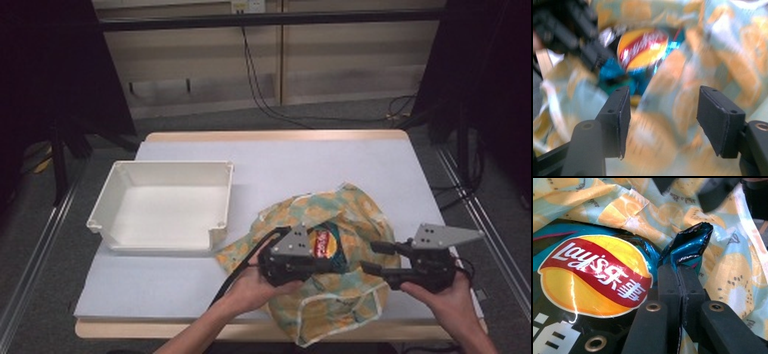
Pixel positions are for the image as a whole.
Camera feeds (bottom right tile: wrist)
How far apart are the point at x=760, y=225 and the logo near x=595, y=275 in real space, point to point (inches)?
56.8 inches
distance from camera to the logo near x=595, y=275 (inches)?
4.8 inches
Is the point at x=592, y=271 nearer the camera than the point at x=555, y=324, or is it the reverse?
the point at x=555, y=324
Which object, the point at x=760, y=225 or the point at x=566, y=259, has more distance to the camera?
the point at x=760, y=225
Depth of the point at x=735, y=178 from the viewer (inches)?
4.8 inches
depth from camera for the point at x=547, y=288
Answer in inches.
4.3 inches
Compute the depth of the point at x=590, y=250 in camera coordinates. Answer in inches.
5.1 inches
